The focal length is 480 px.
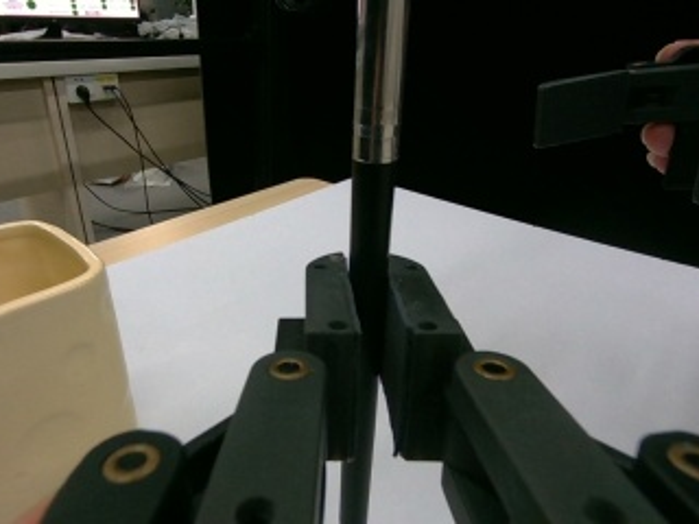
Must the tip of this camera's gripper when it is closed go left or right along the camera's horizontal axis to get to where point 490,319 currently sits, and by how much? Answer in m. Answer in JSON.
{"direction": "right", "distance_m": 0.105}

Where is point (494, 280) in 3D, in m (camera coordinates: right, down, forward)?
(0.128, 0.016, 0.428)

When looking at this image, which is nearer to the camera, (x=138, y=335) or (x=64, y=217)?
(x=138, y=335)

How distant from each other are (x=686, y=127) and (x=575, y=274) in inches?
10.37

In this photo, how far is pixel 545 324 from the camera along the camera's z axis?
37.2 cm

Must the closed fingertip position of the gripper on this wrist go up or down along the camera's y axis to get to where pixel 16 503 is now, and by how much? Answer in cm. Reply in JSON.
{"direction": "down", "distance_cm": 9.1}

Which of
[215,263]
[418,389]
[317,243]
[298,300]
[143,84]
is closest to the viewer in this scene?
[418,389]

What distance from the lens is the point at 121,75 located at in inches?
59.20

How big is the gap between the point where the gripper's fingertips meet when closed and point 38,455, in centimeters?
16.3

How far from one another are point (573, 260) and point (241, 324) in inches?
12.79

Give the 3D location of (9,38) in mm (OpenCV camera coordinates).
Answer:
(-1120, -739, 1490)

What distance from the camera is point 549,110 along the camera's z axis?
187 millimetres

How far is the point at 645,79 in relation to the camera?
7.41 inches

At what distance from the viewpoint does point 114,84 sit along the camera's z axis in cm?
147.3

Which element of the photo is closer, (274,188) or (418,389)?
(418,389)

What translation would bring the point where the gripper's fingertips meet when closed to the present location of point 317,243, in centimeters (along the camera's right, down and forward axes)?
(-3.6, -2.6, 36.3)

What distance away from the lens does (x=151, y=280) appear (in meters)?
0.39

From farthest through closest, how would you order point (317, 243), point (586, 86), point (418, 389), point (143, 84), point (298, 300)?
point (143, 84)
point (317, 243)
point (298, 300)
point (586, 86)
point (418, 389)

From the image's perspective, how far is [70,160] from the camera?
58.38 inches

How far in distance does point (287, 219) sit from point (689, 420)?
1.266 feet

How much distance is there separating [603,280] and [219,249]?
0.36m

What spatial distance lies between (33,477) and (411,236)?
38.9cm

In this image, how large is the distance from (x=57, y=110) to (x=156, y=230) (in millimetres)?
1175

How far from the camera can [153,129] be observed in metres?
1.66

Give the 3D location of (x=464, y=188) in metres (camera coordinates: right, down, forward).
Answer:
(0.266, -0.172, 1.127)

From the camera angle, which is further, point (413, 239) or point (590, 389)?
point (413, 239)

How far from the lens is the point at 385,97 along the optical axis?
8.2 cm
